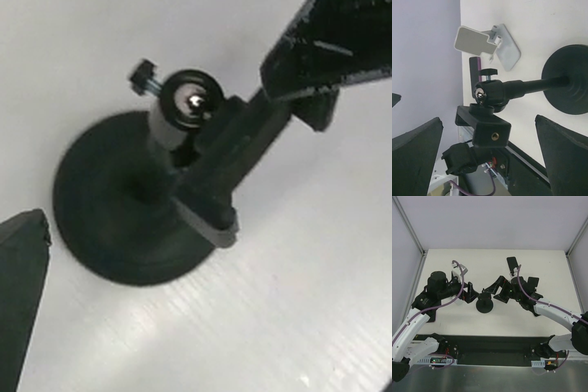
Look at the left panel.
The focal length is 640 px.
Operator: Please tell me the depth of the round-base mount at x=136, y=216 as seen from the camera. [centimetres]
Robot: 39.5 cm
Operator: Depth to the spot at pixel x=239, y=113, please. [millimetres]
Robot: 239 mm
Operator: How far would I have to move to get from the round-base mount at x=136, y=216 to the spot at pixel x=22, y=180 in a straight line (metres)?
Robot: 0.075 m
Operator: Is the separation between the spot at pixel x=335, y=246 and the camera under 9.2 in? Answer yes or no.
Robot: no
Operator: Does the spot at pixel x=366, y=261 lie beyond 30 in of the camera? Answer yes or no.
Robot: no
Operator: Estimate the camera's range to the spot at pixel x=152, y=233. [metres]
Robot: 0.397 m
